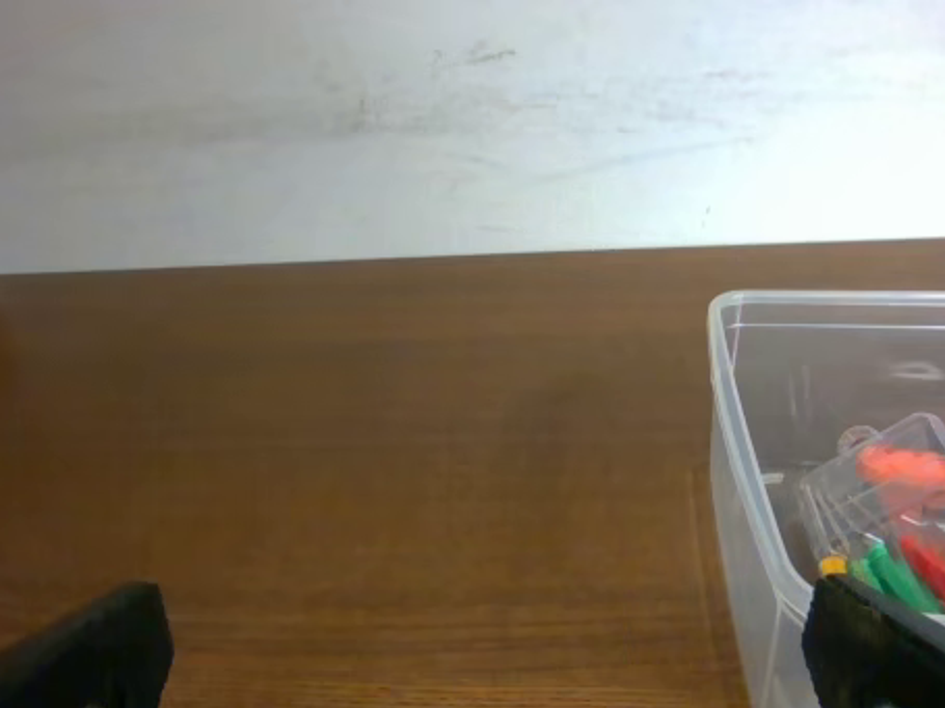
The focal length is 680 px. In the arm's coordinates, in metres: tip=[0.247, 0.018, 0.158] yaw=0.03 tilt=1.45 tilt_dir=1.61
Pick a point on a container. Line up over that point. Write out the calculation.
Container: pixel (740, 416)
Spot straight below the gripper: below the image
Offset right in the image ≈ 0.088 m
Offset up in the image ≈ 0.141 m
Image right, in the arm's axes = (cos(yaw), sin(yaw)) = (cos(0.03), sin(0.03)) = (1.000, 0.030)
Image up, in the arm's axes = (-sin(yaw), cos(yaw)) = (-0.030, 1.000)
Move = offset right × image right + offset up × image up = 0.088 × (1.000, 0.030) + 0.141 × (-0.030, 1.000) = (0.084, 0.144) m
Target = tip + move = (0.247, 0.018) + (0.084, 0.144) = (0.331, 0.162) m
Length of the move = √(0.084² + 0.144²) = 0.167 m
Lined up before the move (within 0.02 m)? 0.167 ≥ 0.02, so no
